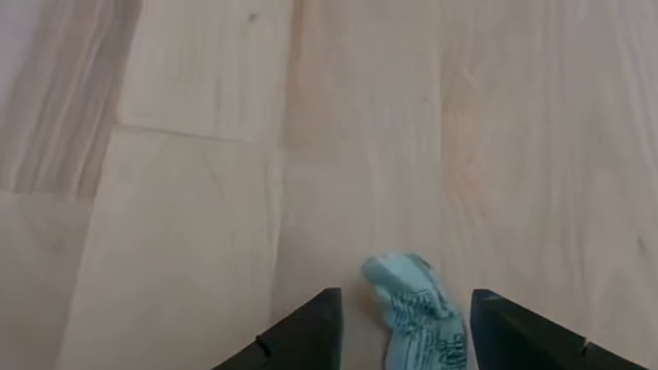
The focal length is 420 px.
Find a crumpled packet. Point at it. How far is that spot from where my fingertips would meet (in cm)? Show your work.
Where the fingertips would meet: pixel (404, 305), depth ≈ 10.9 cm
Crumpled packet: pixel (420, 355), depth ≈ 10.2 cm
Ahead = object depth − fingertip depth = 10.2 − 10.9 = -0.7 cm
Right of the fingertips ≈ 0.3 cm
Down from the fingertips ≈ 1.1 cm
Distance = √(ahead² + right² + down²) = √((-0.7)² + 0.3² + 1.1²) = 1.3 cm
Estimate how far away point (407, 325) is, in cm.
10.4
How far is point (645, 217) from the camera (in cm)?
13.7
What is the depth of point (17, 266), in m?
0.091
